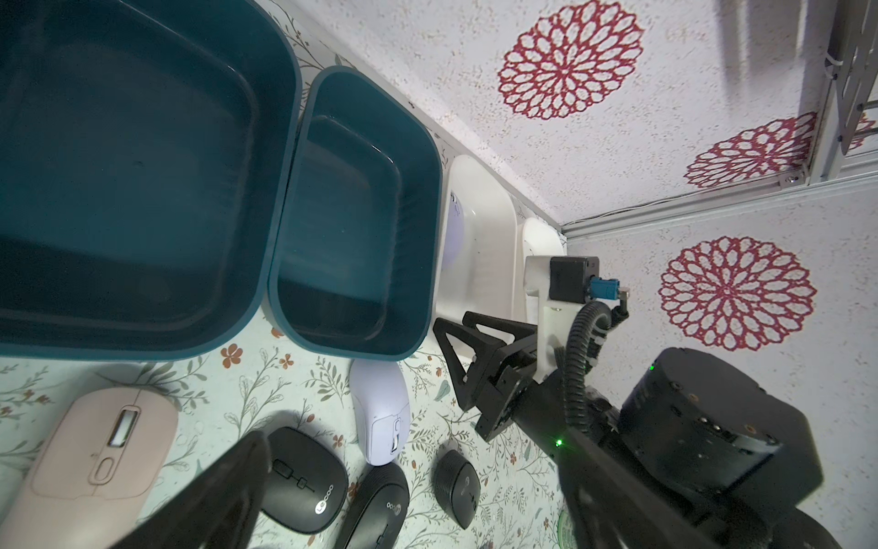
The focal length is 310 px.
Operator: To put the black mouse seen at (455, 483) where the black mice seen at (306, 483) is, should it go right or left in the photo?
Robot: Left
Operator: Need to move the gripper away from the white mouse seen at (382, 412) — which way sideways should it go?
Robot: Right
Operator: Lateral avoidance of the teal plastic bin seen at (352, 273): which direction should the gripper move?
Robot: Right
